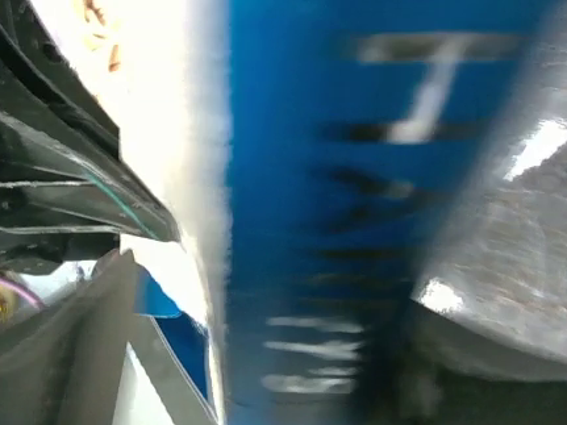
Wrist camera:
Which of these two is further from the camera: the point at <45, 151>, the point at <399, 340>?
point at <45, 151>
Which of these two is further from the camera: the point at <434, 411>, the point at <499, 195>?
point at <499, 195>
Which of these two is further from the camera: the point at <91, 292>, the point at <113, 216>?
point at <113, 216>
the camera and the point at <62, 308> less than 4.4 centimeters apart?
No
